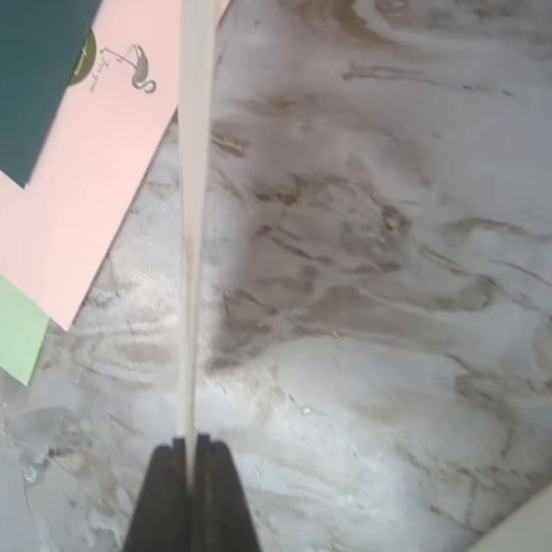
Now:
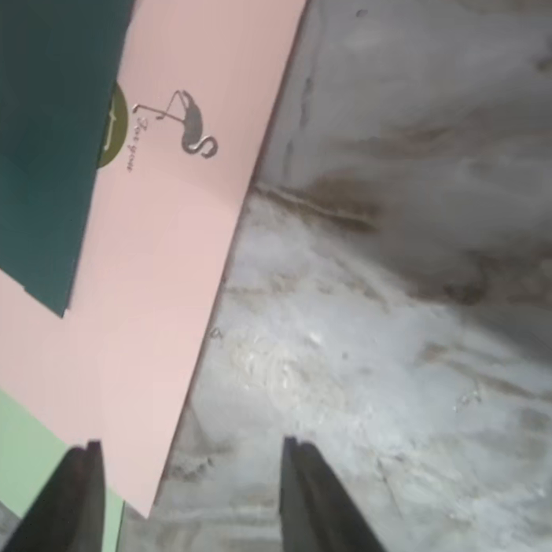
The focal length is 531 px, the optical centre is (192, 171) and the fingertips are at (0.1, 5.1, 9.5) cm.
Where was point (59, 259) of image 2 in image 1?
[26, 146]
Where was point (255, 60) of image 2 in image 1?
[189, 36]
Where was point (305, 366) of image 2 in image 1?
[189, 235]
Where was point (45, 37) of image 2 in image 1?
out of view
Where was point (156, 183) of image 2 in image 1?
[109, 104]
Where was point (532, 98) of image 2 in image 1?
[337, 94]
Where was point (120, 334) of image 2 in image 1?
[65, 205]
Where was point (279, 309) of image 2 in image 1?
[178, 198]
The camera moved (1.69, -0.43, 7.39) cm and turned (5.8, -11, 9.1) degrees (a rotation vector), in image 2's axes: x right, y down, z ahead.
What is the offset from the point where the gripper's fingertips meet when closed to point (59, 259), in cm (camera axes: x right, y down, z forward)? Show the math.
Match in image 1: (26, 146)
Lens distortion: small
Corrected for the turn = (26, 146) rotated by (-5.8, 11, -9.1) degrees = (135, 217)
Disparity in x = 135 - 59 = 76 px
Pixels from centre = 135 - 192 = -57 px
Depth = (focal length * move right - pixels from centre * move ahead) / disparity = (531 * 1.69 - (-57) * 7.39) / 76 = (897.39 - (-421.23)) / 76 = 1318.62 / 76 = 17.4 cm
Right of the camera ≈ -4.4 cm
Down from the camera ≈ 2.7 cm
Offset = (right, down, depth) - fingertips = (-4.4, 2.7, 17.4) - (0.1, 5.1, 9.5) = (-4.5, -2.4, 7.9) cm
Between the fingers? no
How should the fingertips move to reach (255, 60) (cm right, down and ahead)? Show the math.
Match in image 1: (189, 36)
Lens distortion: small, but non-square pixels can throw off triangulation
Depth by eye ≈ 13.6 cm
Right of the camera ≈ 1.6 cm
Down from the camera ≈ -2.6 cm
Offset = (right, down, depth) - fingertips = (1.6, -2.6, 13.6) - (0.1, 5.1, 9.5) = (1.5, -7.7, 4.1) cm
Between the fingers? no
